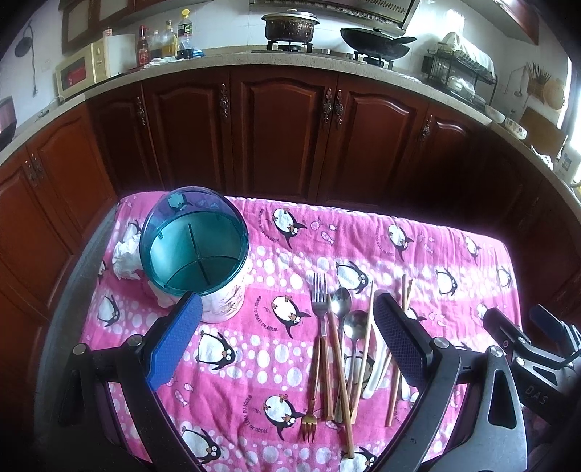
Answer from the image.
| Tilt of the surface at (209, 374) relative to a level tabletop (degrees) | 0 |
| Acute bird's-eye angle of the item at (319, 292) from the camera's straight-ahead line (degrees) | 5 |
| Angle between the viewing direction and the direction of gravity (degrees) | 43 |
